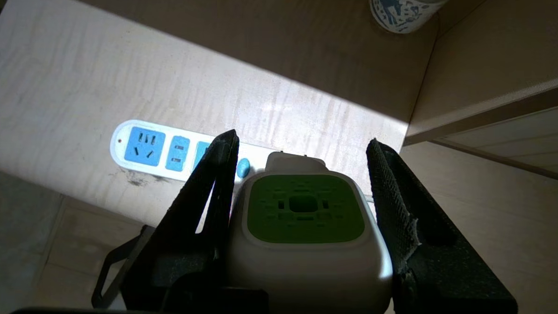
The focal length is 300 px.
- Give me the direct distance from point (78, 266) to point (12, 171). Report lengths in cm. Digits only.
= 91.2
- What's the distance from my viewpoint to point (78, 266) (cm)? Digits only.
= 104.8
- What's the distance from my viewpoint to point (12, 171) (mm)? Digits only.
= 325
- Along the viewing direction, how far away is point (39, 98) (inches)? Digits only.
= 12.6
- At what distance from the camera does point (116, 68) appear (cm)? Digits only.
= 32.8
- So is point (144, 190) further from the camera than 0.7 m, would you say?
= no
